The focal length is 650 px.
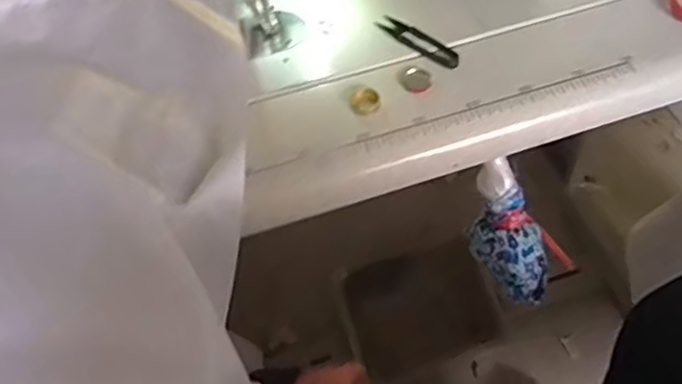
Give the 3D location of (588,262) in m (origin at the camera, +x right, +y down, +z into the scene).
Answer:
(0.482, 0.130, 1.280)

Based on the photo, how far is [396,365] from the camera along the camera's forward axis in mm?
1233

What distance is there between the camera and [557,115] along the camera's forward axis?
22.81 inches

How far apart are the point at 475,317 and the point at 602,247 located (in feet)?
0.951

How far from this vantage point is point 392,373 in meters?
1.229

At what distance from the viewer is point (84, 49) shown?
2.123ft

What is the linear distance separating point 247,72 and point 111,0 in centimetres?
19.1

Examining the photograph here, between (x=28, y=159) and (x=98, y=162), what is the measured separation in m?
0.062

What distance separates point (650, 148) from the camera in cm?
148.8

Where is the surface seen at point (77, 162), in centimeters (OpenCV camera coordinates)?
(-20.8, -2.6, 52.8)

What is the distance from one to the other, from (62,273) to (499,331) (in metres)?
0.900

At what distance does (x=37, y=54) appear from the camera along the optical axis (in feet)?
2.124

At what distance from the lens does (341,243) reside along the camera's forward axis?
1236 millimetres

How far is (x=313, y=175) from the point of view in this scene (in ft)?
1.802

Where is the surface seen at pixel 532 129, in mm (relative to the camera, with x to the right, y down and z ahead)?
(173, -58, 580)

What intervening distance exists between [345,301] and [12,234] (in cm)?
77.9

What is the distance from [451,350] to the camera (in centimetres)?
123.6

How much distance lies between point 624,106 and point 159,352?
44.5cm
